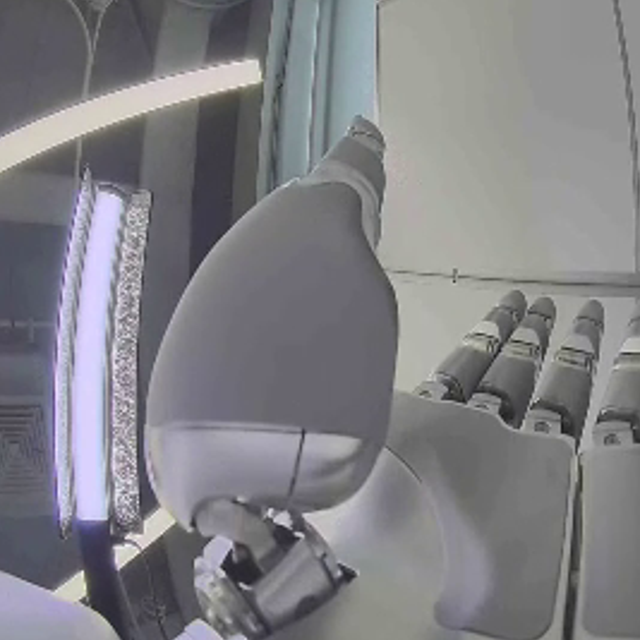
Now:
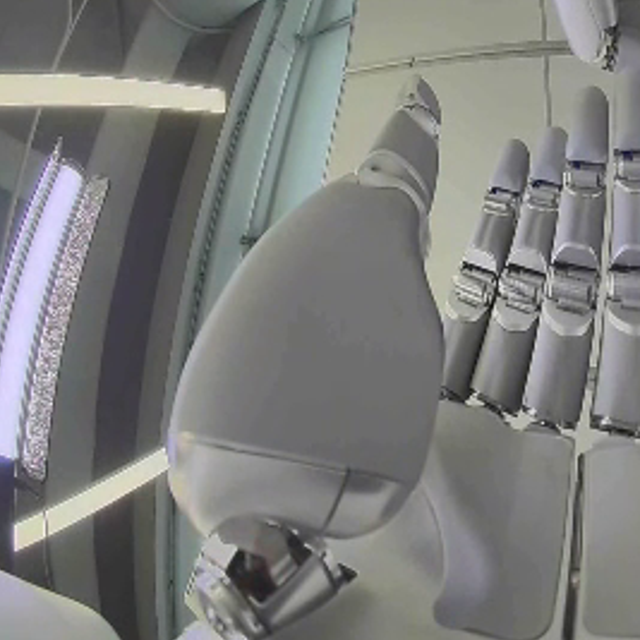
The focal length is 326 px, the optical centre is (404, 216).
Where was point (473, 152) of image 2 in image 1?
[535, 52]
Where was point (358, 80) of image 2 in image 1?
[393, 6]
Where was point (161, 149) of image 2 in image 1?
[208, 136]
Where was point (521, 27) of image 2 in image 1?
out of view
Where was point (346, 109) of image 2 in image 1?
[387, 38]
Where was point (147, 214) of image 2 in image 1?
[206, 203]
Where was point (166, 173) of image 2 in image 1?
[217, 157]
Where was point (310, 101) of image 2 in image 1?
[348, 42]
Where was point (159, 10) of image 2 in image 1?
[175, 3]
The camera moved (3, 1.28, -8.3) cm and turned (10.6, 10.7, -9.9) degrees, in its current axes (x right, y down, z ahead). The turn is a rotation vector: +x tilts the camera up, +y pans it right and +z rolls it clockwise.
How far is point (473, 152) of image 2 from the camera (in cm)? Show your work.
Match in image 1: (535, 52)
Lens distortion: too large to triangulate
Depth ≈ 109.2 cm
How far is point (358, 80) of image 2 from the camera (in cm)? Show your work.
Match in image 1: (393, 6)
Lens distortion: too large to triangulate
Depth ≈ 140.9 cm
